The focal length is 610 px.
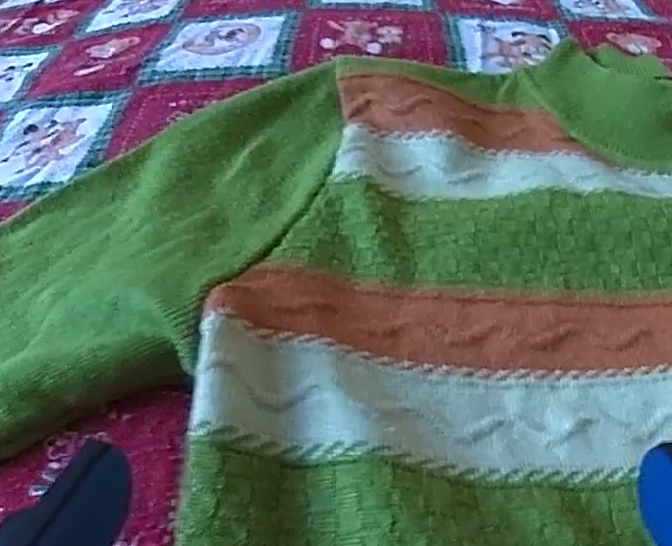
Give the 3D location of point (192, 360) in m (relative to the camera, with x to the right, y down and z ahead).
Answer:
(-0.045, 0.028, 0.187)

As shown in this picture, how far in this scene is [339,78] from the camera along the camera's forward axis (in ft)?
0.964

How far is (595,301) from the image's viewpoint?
0.669 feet

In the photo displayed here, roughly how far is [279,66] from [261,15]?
0.275 ft

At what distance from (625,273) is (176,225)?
17.7 centimetres

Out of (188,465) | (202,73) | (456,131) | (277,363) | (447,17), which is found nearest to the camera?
(188,465)

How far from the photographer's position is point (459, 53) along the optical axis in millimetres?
352

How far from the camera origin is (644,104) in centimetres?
26.8

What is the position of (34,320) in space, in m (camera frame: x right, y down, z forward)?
(-0.116, 0.018, 0.213)

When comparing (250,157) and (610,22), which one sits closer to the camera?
(250,157)

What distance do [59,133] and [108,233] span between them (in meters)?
0.116

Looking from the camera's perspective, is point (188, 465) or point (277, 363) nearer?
point (188, 465)

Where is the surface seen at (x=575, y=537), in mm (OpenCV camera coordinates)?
(64, 73, 145)

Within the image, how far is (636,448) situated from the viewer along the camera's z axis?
16.4 centimetres

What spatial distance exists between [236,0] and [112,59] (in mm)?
107

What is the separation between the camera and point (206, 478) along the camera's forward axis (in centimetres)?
15.5

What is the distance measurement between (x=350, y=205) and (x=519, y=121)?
116mm

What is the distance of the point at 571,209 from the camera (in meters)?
0.232

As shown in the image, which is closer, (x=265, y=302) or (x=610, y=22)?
(x=265, y=302)

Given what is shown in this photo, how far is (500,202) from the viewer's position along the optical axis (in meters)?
0.240

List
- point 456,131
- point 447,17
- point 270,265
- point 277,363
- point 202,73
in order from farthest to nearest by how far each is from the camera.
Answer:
point 447,17 > point 202,73 > point 456,131 > point 270,265 > point 277,363

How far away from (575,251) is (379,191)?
0.083 metres

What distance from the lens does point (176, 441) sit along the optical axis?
0.186 meters
